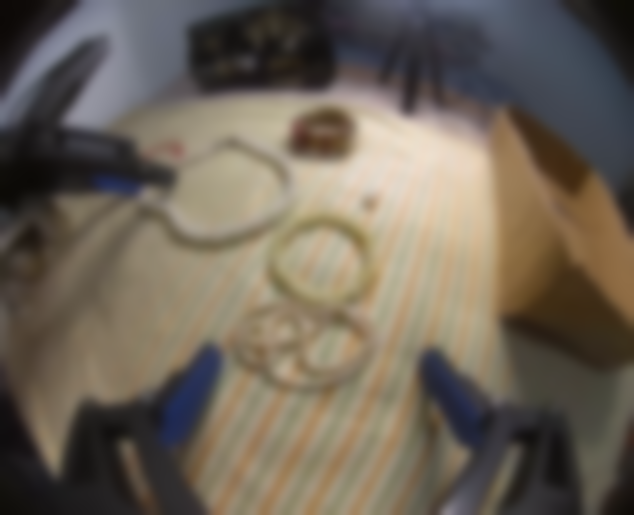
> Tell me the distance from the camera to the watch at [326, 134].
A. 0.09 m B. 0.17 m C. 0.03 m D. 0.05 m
B. 0.17 m
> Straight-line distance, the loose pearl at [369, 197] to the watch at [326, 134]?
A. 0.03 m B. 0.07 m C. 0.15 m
B. 0.07 m
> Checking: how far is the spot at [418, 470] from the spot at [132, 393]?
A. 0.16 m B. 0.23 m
A. 0.16 m
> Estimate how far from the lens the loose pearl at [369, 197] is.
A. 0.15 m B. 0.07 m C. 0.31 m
A. 0.15 m
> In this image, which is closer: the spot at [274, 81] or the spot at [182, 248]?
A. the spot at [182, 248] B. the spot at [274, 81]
A. the spot at [182, 248]
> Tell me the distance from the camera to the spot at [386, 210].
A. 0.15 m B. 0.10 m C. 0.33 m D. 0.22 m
A. 0.15 m
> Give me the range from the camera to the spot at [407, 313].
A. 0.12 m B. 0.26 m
A. 0.12 m
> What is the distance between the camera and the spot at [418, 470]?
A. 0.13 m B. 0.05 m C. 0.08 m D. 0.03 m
C. 0.08 m
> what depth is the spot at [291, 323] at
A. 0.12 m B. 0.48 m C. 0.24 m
A. 0.12 m
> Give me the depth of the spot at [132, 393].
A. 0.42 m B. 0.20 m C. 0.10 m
C. 0.10 m
